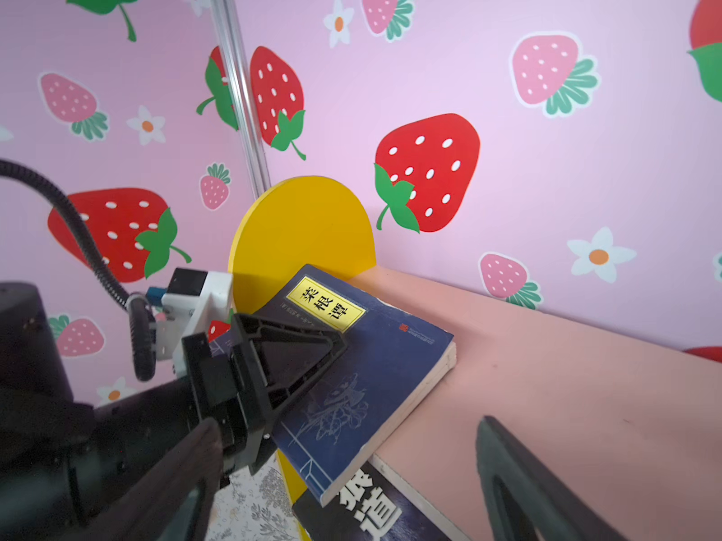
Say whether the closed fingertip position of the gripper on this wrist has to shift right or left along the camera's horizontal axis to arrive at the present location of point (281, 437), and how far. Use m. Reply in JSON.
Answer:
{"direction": "left", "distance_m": 0.044}

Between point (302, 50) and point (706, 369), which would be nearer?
point (706, 369)

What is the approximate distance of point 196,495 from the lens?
0.081 meters

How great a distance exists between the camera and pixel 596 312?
15.77 inches

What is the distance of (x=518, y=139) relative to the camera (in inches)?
15.20

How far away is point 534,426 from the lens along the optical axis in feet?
0.614

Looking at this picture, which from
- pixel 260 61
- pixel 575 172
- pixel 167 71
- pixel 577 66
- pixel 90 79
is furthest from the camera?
pixel 260 61

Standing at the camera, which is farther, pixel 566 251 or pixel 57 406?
pixel 566 251

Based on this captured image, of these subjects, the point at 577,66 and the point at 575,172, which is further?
the point at 575,172

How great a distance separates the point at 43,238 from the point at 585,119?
770 millimetres

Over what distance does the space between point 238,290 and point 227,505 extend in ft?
1.652

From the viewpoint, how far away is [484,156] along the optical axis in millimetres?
418

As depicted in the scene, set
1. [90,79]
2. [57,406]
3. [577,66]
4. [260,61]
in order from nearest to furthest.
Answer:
[57,406]
[577,66]
[90,79]
[260,61]

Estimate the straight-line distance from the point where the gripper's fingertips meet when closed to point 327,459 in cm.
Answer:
9.3

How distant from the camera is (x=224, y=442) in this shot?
14.7 centimetres

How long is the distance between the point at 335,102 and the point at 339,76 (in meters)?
0.038

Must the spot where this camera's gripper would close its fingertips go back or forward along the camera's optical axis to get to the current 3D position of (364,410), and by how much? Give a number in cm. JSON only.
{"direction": "forward", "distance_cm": 9.4}

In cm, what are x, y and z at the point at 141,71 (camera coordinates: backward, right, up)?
(-52.4, -39.7, 33.8)

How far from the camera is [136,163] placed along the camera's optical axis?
53.9 cm

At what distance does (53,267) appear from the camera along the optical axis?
18.70 inches

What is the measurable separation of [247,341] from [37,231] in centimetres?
53.5

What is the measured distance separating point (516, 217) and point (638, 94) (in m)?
0.160

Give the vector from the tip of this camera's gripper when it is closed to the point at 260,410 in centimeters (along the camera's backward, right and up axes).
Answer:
(-5.6, -4.6, -1.7)

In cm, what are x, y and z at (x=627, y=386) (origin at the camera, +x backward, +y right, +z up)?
(-20.4, 17.1, -7.0)

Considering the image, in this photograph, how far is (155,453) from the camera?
0.485ft

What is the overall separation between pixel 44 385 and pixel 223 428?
0.250ft

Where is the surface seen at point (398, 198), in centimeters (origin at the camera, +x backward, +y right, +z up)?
(-52.8, 6.4, 11.8)
